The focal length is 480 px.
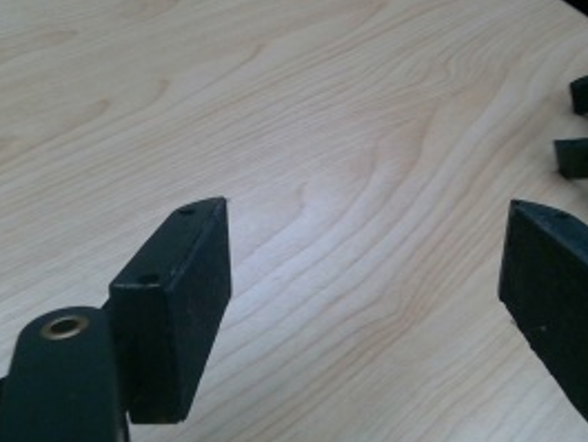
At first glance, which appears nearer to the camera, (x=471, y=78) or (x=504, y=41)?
(x=471, y=78)

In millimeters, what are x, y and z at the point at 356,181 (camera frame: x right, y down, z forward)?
(32, -20, 242)

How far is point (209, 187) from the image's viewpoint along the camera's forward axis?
0.225 meters

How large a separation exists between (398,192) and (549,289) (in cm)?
16.3

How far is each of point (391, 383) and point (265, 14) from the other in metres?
0.238

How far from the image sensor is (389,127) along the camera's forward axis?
0.268 metres

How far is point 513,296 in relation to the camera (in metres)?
0.095

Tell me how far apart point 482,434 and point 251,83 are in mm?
205

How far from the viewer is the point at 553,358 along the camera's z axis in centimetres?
8.1

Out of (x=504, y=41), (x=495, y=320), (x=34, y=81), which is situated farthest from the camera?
(x=504, y=41)

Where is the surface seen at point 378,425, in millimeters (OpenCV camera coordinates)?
(31, 76, 179)

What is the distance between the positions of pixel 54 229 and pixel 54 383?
0.525ft

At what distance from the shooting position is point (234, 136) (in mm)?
246

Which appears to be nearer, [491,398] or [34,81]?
[491,398]

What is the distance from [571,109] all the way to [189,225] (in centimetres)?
31.0

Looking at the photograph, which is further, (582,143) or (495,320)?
(582,143)

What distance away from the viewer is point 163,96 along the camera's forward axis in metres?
0.253

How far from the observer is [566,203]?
0.261 m

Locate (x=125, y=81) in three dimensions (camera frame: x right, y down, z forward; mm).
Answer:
(-88, -73, 255)

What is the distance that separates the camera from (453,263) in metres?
0.224

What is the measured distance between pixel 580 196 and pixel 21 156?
28.9 centimetres

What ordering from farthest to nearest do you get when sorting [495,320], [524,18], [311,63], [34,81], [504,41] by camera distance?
1. [524,18]
2. [504,41]
3. [311,63]
4. [34,81]
5. [495,320]

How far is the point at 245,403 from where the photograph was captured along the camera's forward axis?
176 mm
